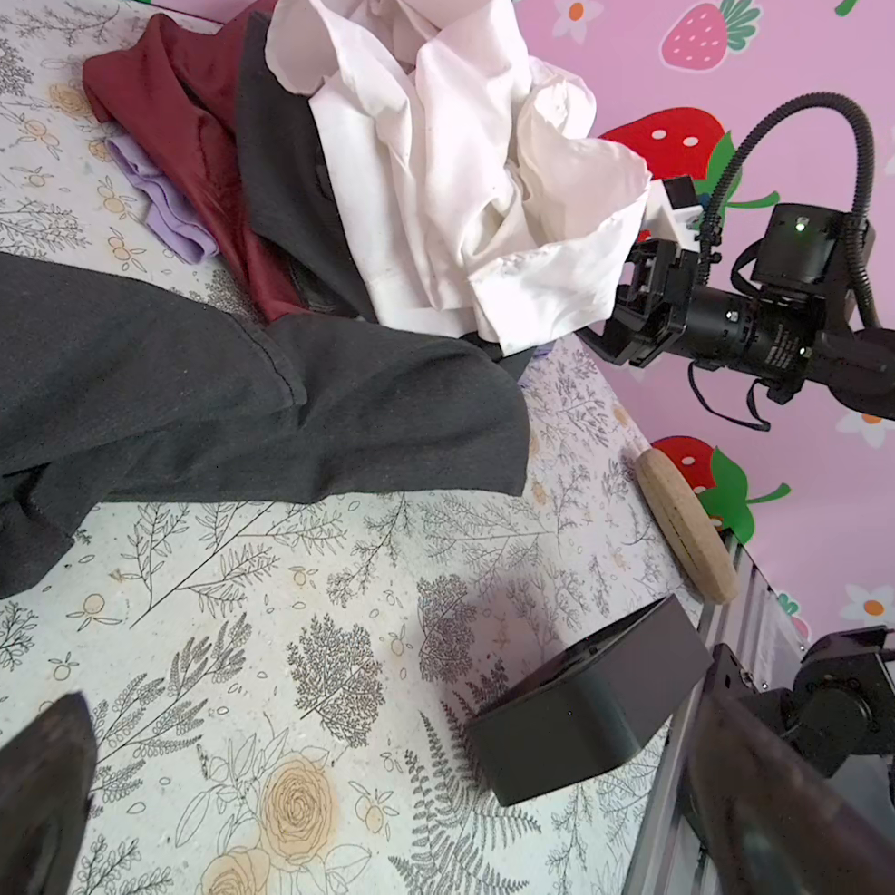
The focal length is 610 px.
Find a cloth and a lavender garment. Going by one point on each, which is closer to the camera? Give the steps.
Cloth: pixel (2, 386), depth: about 22.8 cm
Lavender garment: pixel (171, 217), depth: about 39.6 cm
Comparison: 22.8 < 39.6
Closer to the camera: cloth
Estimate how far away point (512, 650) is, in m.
0.41
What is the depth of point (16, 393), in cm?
23.2
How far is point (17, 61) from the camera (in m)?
0.39
